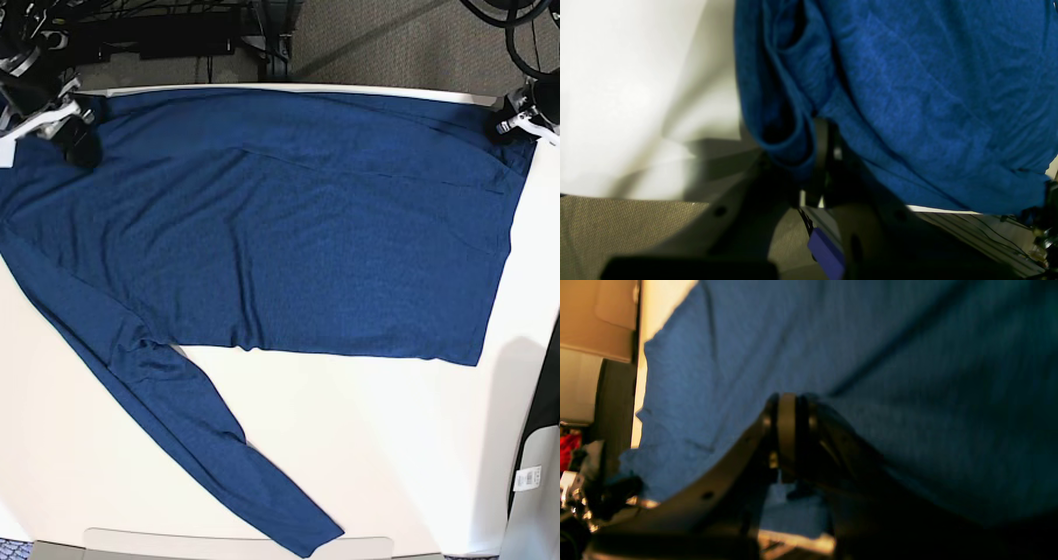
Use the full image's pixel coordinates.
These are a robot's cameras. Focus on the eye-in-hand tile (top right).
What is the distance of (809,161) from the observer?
98 millimetres

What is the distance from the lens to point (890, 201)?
0.223 feet

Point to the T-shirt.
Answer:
[929, 97]

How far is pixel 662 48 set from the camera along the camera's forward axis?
8.5 centimetres
